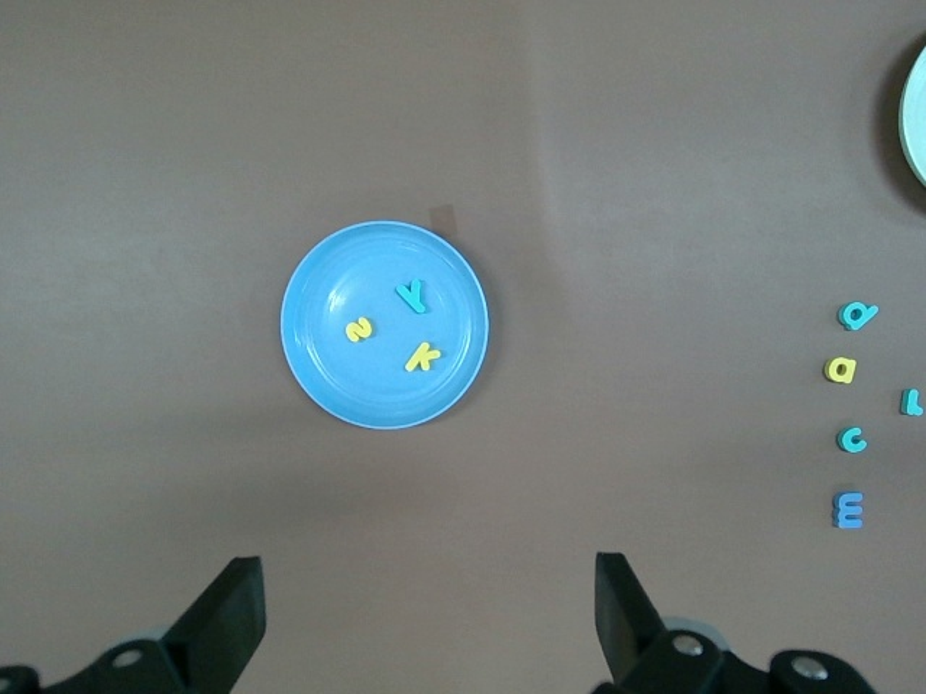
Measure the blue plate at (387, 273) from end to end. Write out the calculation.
Real span ≈ 19.8 cm
Edge pixels: (384, 221), (384, 428)
Apparent span = 428 - 221 = 207 px
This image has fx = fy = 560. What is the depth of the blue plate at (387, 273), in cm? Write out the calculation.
Depth = focal length · real span / apparent span = 560 · 19.8 / 207 = 53.6 cm
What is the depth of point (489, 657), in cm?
58.6
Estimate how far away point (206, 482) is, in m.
0.574
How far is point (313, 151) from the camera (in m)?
0.544
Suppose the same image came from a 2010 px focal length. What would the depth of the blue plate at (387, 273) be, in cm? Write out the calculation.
Depth = focal length · real span / apparent span = 2010 · 19.8 / 207 = 192.3 cm
